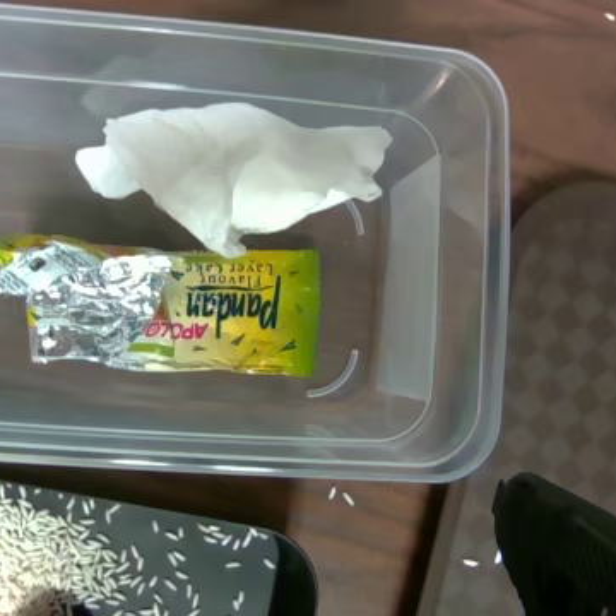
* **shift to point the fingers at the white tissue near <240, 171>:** 0.00 m to the right; 0.03 m up
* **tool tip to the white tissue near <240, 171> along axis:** 0.14 m
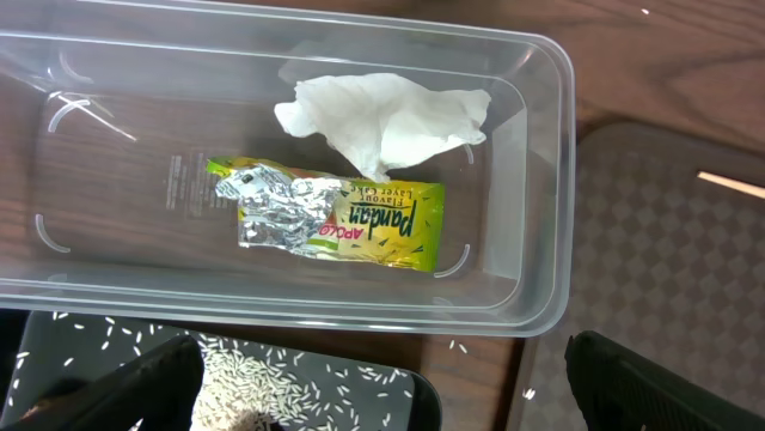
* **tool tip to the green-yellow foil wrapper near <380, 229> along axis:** 0.14 m
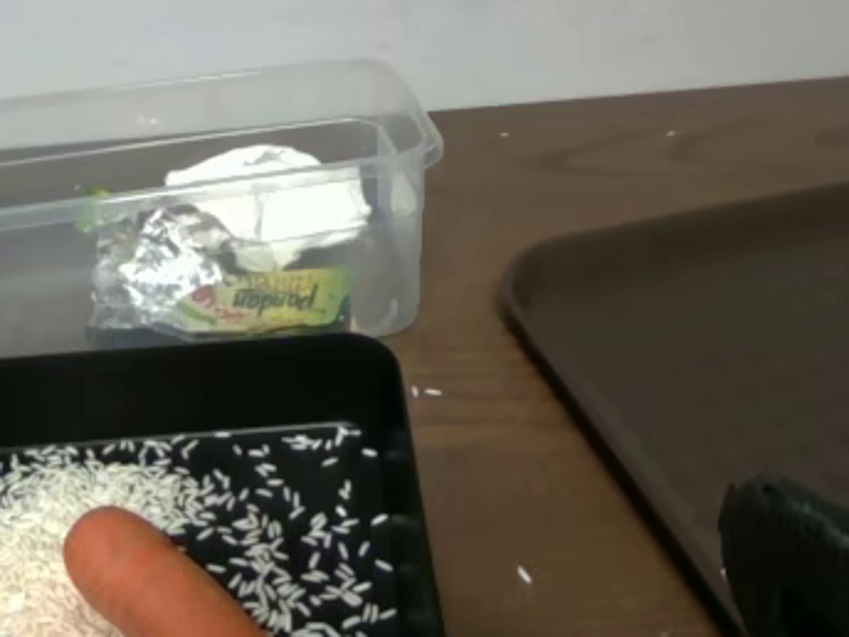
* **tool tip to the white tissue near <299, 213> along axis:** 0.23 m
